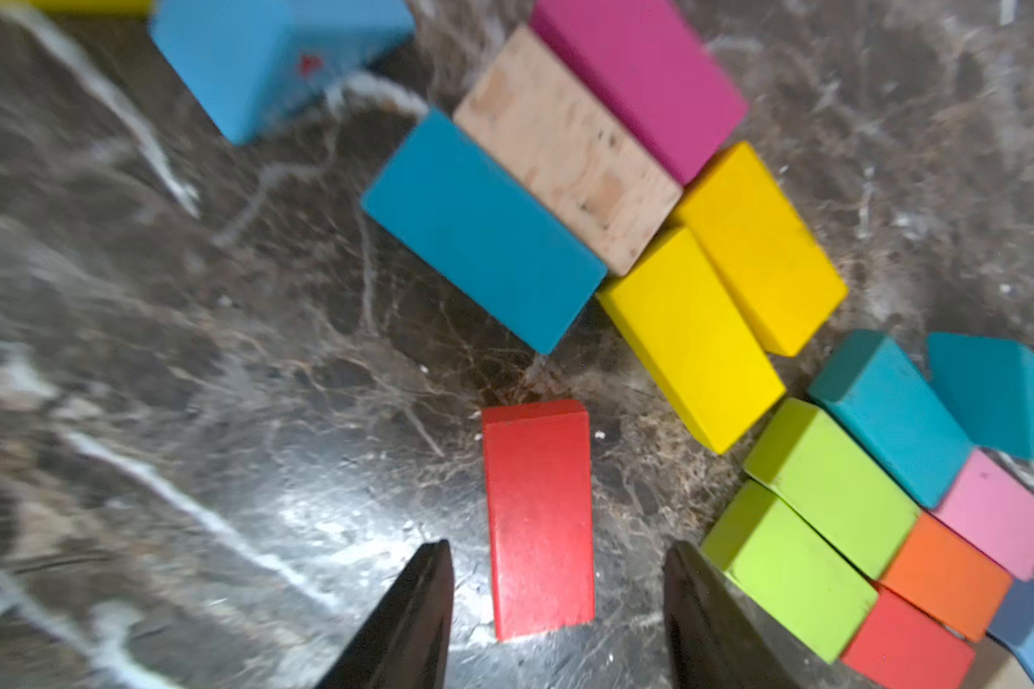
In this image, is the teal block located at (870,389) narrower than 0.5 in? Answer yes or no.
no

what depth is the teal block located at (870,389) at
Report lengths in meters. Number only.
0.143

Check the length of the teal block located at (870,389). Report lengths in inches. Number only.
2.5

